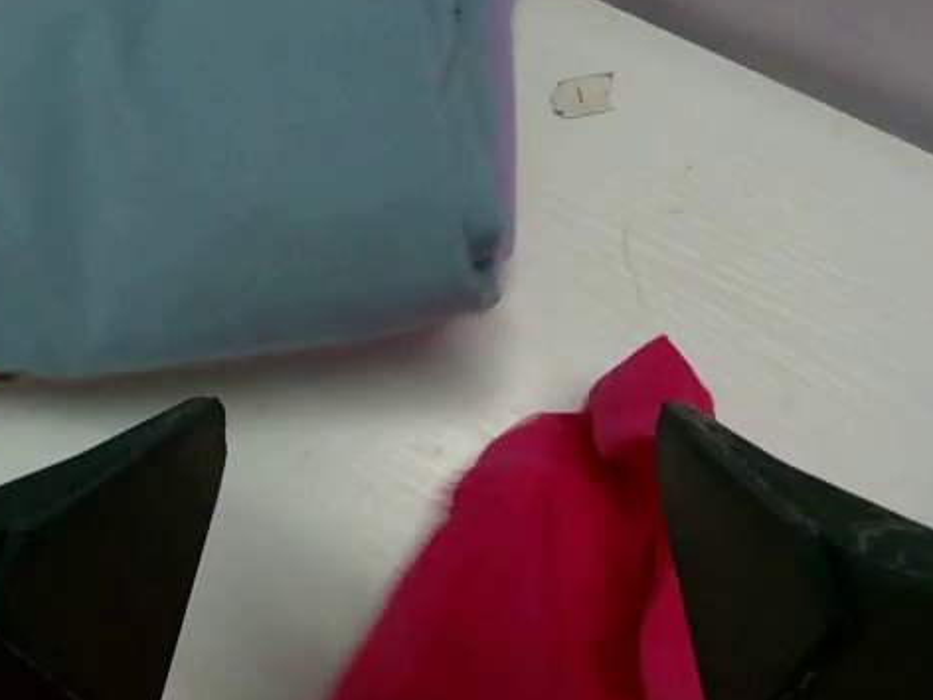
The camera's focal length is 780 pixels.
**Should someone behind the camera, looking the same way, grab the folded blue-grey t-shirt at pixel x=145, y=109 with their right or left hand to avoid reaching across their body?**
left

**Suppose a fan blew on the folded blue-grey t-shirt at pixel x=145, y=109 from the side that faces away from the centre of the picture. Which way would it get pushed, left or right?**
right

